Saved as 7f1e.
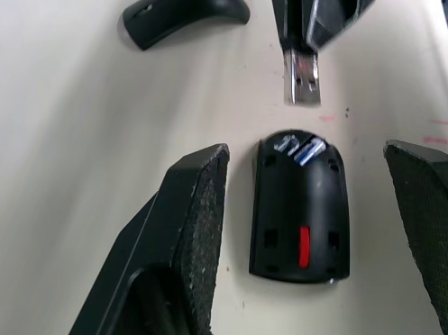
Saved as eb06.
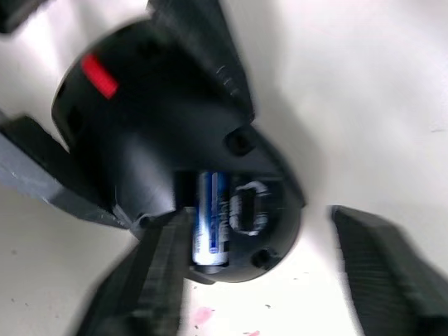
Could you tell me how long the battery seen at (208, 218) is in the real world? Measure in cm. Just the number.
3.5
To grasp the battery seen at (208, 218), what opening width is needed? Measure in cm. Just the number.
1.2
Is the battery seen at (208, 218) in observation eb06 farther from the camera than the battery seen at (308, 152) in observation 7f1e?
no
